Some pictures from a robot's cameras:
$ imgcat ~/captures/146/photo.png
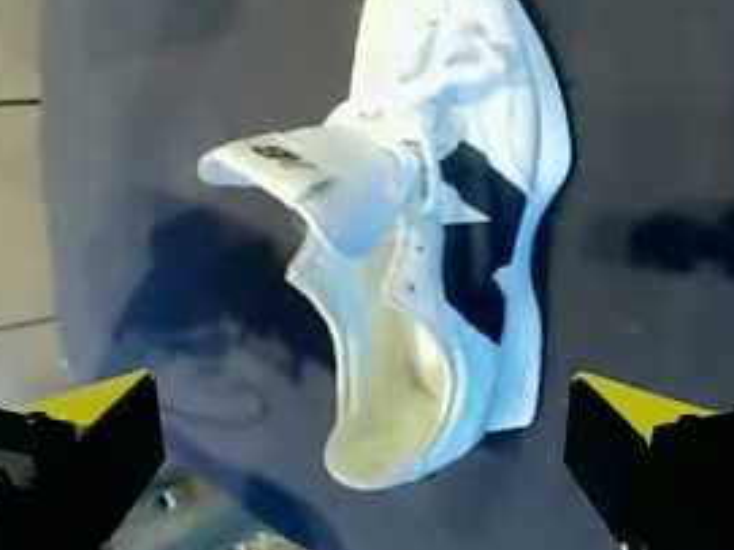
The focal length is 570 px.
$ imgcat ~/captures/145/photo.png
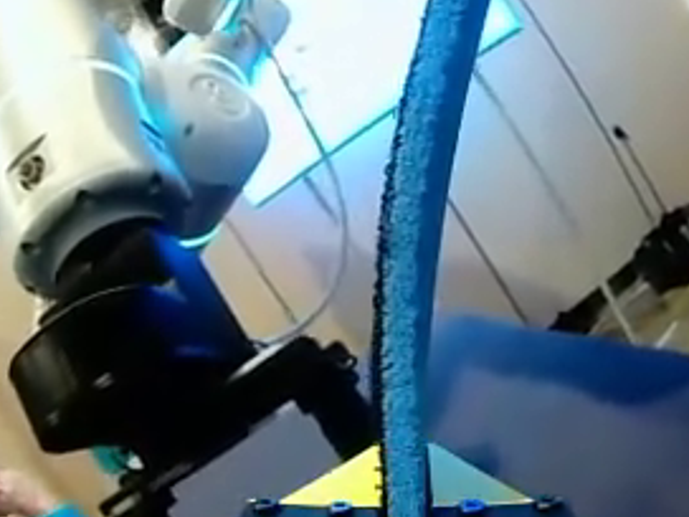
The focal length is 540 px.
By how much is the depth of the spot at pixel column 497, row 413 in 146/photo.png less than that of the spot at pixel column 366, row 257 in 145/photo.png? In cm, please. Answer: 185.1 centimeters
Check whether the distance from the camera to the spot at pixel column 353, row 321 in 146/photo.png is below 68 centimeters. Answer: Yes
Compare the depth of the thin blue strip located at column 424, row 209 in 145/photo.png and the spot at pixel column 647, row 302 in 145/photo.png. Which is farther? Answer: The spot at pixel column 647, row 302 in 145/photo.png
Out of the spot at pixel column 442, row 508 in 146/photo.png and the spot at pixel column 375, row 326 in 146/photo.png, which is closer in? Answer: The spot at pixel column 375, row 326 in 146/photo.png
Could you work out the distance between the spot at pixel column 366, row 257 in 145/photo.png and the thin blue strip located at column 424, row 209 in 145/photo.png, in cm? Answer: 209.6 centimeters
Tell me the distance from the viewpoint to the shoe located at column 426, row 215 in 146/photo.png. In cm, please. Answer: 24.2 centimeters
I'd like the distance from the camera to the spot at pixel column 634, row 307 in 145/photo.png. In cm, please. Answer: 208.0 centimeters
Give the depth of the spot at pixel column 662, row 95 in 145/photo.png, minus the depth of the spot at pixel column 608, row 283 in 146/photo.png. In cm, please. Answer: 185.5 centimeters
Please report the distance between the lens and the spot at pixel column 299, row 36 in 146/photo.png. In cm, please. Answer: 39.5 centimeters
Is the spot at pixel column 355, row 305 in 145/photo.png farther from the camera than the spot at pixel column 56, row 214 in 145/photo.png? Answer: Yes
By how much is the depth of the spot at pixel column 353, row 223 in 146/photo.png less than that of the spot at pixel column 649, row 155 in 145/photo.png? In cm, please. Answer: 198.2 centimeters
